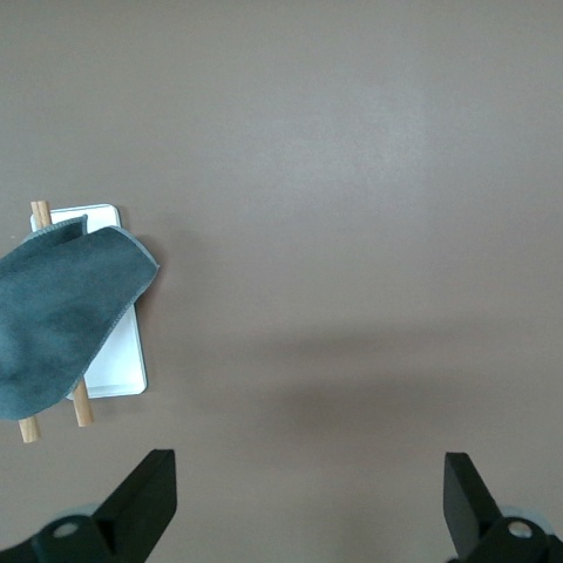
To point the jaws dead-on at the towel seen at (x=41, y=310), how much should they move horizontally and vertically in the gripper's own frame? Answer in m.
=> 0.288 m left and 0.014 m up
Still short of the towel after the jaws advance 0.2 m straight ahead?
=> yes
